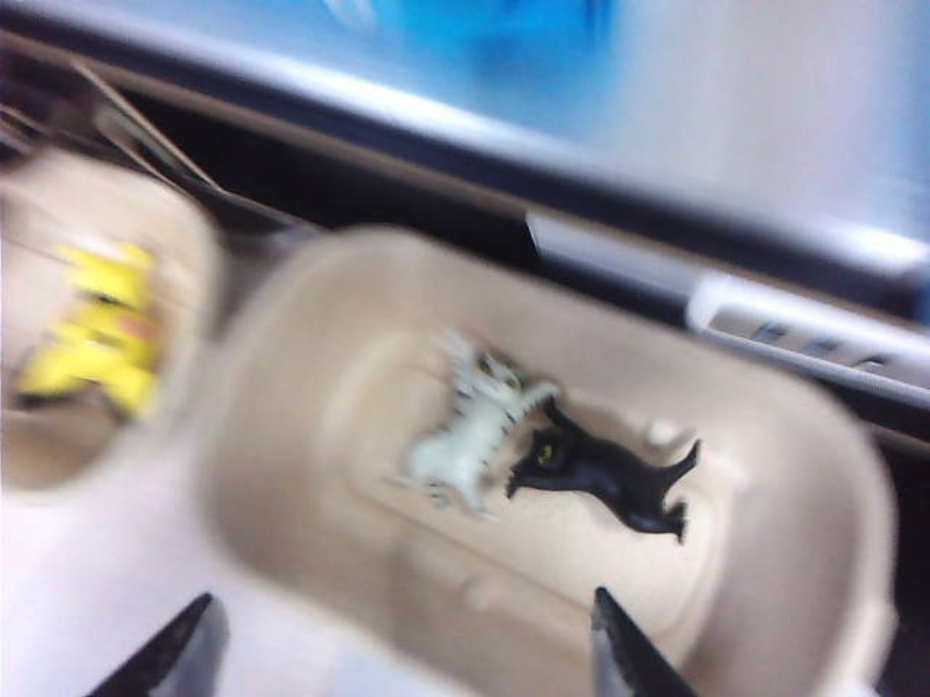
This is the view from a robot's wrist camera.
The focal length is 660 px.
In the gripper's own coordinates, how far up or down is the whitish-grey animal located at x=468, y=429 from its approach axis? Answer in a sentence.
It's 65 millimetres down in the gripper's frame.

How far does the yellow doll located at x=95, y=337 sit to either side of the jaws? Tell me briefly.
About 133 millimetres left, I think.

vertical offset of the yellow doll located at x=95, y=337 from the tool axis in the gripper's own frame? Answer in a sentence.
In the end effector's frame, the vertical correction needed to align with the yellow doll located at x=95, y=337 is 43 millimetres down.

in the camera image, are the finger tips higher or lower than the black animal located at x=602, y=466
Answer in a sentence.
The finger tips are lower in the camera image.

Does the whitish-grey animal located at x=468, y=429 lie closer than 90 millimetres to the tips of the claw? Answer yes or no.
no

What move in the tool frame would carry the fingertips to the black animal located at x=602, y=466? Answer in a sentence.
Go 48 millimetres right, 61 millimetres down and 99 millimetres forward.

